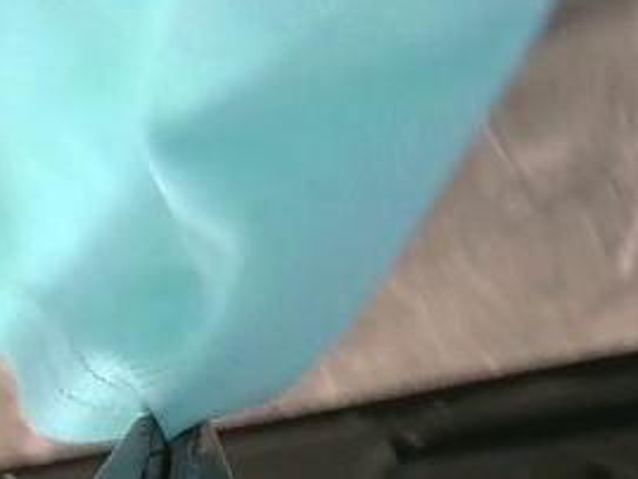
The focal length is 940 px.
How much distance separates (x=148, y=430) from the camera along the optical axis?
0.133 meters

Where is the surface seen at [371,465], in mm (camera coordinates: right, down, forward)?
(14, 63, 258)

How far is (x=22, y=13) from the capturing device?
17.8 centimetres

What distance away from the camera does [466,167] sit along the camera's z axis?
0.197 metres

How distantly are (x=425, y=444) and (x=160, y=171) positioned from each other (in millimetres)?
111

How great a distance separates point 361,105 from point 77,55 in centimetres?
5.7

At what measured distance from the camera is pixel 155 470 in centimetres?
11.4

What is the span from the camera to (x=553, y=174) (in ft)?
0.646

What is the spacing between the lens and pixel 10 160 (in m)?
0.200

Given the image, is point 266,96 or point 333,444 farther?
point 333,444

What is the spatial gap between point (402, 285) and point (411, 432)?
0.167 ft

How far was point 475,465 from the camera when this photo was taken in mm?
246

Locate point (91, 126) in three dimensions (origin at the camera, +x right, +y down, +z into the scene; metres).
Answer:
(-0.047, -0.023, 0.190)

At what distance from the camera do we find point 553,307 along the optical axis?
219 mm

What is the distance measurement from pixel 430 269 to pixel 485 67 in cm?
5.3

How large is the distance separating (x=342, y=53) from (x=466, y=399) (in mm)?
105

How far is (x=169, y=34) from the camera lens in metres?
0.175

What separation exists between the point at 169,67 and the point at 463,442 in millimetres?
127

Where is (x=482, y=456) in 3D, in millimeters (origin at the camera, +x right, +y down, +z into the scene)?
(42, 56, 243)
